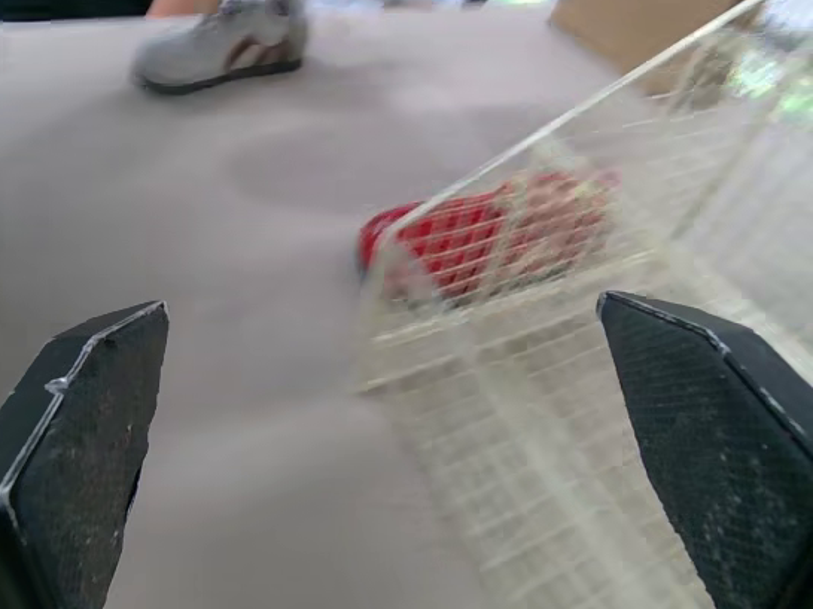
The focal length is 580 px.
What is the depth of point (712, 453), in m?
0.071
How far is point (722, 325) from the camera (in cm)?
7.6
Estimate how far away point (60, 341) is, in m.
0.077
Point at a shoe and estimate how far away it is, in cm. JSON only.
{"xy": [255, 36], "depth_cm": 47.4}
